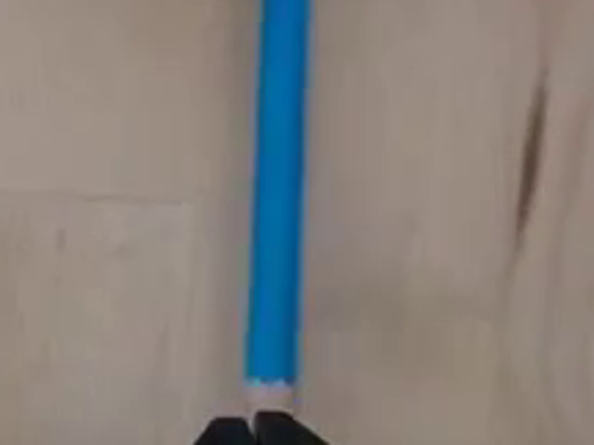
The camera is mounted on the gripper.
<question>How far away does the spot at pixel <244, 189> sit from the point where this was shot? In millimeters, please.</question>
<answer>Somewhere near 132 millimeters.</answer>
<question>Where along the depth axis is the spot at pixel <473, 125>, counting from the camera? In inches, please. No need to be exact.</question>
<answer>Around 5 inches.</answer>
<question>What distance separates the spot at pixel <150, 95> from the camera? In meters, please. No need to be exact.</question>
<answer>Estimated at 0.13 meters.</answer>
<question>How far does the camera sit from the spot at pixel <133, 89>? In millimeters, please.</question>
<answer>I'd say 134 millimeters.</answer>
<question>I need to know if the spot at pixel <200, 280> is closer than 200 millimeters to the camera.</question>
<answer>yes</answer>
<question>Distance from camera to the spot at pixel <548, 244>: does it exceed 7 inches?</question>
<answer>no</answer>
